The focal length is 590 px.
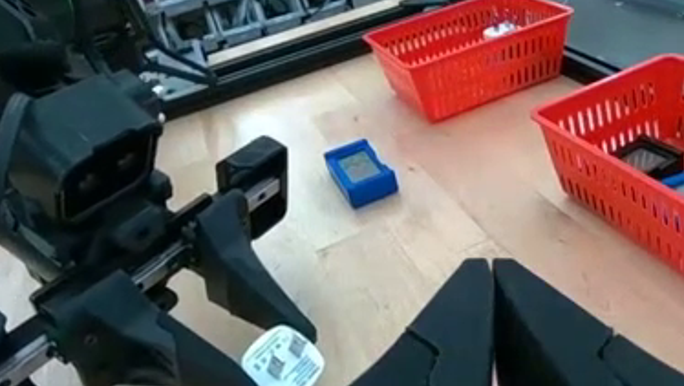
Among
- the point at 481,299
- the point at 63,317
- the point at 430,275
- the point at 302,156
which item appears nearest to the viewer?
the point at 481,299

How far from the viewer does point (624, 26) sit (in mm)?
2528

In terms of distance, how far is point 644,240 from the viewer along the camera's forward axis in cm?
28.9

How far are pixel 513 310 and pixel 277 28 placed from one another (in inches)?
83.47

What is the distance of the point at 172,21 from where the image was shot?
2295 millimetres

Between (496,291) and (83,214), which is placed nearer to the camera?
(496,291)

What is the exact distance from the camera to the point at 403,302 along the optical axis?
0.32 metres

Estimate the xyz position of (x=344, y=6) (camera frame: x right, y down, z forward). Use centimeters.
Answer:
(1.6, -67.8, 216.5)

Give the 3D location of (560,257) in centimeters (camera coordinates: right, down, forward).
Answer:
(12.1, 3.6, 31.5)

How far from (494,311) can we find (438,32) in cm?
49.2

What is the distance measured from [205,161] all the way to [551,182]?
0.980 feet

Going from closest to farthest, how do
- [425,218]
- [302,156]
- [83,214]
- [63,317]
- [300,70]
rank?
[63,317] → [83,214] → [425,218] → [302,156] → [300,70]

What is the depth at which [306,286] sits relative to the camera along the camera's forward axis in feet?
1.16

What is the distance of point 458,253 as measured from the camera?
0.34m

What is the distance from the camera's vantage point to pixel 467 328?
0.07 m

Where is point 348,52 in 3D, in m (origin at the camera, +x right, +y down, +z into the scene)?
(0.009, -0.155, 0.656)

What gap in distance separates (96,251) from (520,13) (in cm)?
40.2

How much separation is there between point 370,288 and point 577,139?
0.459 ft

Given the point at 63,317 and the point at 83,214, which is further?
the point at 83,214

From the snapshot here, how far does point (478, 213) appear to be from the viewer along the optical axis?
36.7 cm

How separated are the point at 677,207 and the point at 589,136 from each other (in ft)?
0.37

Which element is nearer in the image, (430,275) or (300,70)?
(430,275)

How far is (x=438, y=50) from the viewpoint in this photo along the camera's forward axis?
545 millimetres
